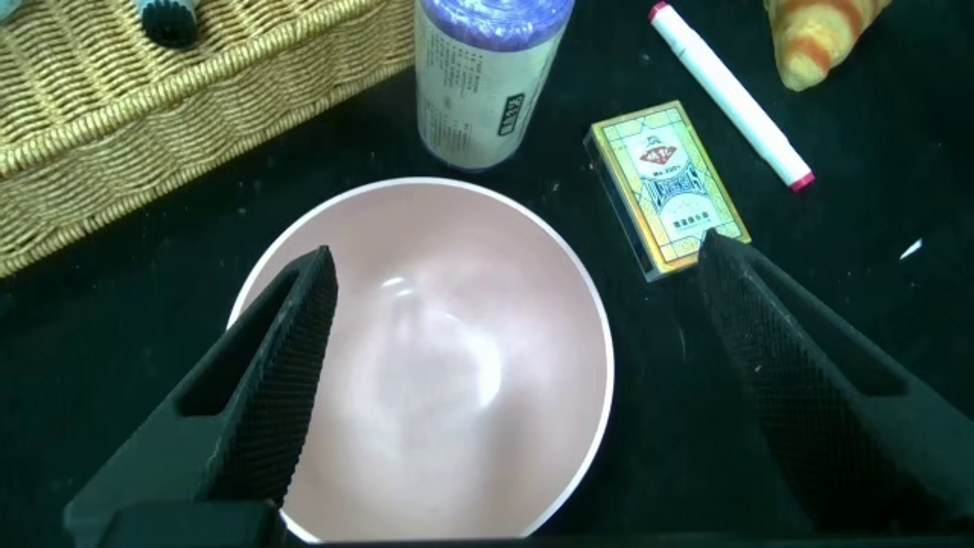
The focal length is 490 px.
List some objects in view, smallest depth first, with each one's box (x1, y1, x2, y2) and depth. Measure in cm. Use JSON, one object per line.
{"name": "wicker basket", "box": [0, 0, 412, 277], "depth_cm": 20.3}
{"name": "pink bowl", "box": [230, 178, 613, 540], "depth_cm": 24.9}
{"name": "white marker pen", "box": [648, 2, 814, 192], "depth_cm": 31.8}

